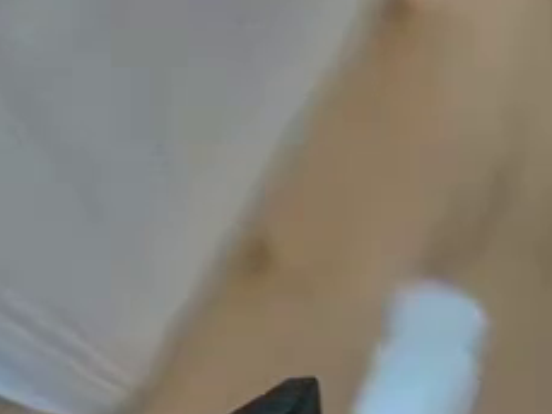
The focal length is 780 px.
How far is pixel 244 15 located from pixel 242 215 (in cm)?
10.8

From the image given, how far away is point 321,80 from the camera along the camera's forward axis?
368mm

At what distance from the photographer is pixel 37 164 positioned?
19.1cm

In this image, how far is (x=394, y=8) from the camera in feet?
1.34

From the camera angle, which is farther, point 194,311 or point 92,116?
point 194,311

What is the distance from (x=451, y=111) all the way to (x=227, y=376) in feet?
0.54

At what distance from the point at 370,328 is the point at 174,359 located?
0.08m

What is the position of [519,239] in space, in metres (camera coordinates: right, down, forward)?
(0.110, 0.014, 0.343)

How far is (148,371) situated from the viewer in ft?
1.03

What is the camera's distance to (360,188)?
1.195 ft

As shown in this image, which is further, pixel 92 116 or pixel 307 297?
pixel 307 297

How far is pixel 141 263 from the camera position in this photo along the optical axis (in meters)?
0.27

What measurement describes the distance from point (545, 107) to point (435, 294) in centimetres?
11.8

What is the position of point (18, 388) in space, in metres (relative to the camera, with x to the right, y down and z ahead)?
(-0.075, 0.055, 0.254)

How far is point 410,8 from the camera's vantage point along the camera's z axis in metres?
0.41

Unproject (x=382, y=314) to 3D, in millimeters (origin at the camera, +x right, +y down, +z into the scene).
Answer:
(46, 46, 335)

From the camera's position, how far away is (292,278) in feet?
1.14

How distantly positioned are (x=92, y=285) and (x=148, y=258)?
0.097 ft

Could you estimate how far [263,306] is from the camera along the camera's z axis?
341mm

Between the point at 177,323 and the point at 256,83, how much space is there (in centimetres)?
10.1

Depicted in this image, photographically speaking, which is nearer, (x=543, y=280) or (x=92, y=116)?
(x=92, y=116)
